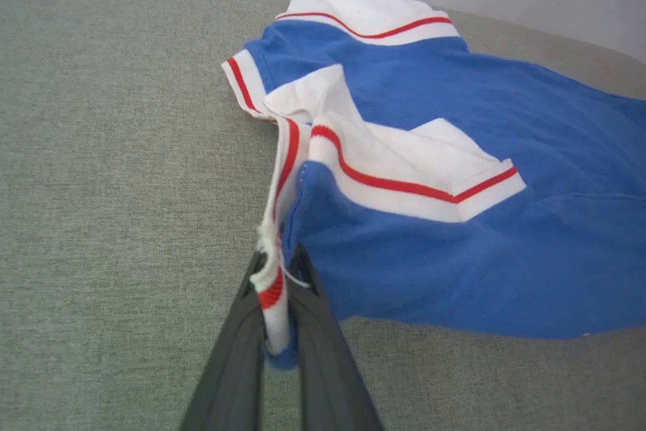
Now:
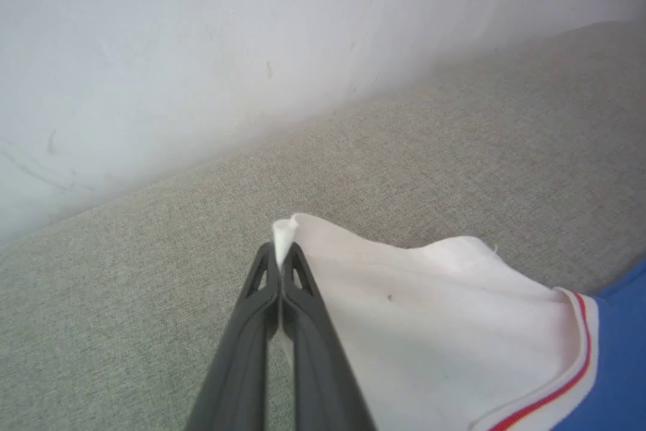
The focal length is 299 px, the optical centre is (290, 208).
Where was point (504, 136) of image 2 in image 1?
[477, 22]
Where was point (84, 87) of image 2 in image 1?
out of view
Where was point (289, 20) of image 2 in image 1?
out of view
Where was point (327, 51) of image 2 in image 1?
out of view
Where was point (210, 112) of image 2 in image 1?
out of view
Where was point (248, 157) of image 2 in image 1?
out of view
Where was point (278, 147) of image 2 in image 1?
out of view
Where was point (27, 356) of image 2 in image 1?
out of view
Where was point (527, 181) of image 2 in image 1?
[476, 41]
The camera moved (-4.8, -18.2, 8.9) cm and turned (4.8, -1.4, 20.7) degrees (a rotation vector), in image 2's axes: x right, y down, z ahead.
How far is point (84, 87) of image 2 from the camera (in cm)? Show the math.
Same point in image 1: out of view, so can't triangulate
Depth ≈ 26.0 cm
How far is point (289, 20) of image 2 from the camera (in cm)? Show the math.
Same point in image 1: out of view, so can't triangulate
Depth ≈ 28.1 cm
